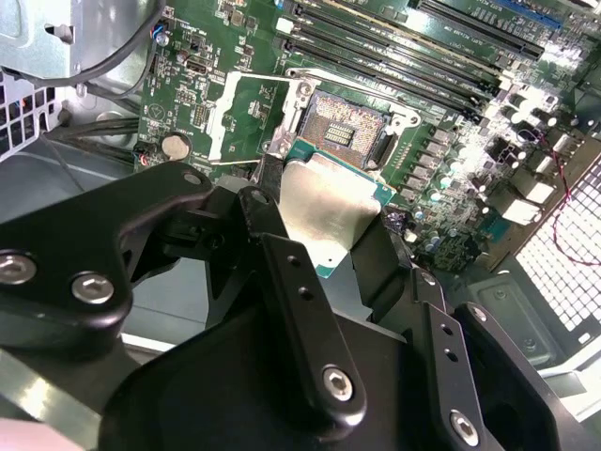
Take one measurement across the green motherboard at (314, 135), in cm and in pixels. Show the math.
Physical size ≈ 32.7 cm
Endpoints: (139, 135), (590, 135)
Size in pixels = 590 − 139 = 451 px
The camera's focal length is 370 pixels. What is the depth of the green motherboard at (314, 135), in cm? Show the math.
Distance = focal length × physical size / size in pixels = 370 × 32.7 / 451 = 26.8 cm
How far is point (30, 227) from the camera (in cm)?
6.8
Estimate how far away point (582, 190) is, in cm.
25.4
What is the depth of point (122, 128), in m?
0.288
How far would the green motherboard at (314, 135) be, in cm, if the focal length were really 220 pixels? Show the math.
Distance = focal length × physical size / size in pixels = 220 × 32.7 / 451 = 16.0 cm
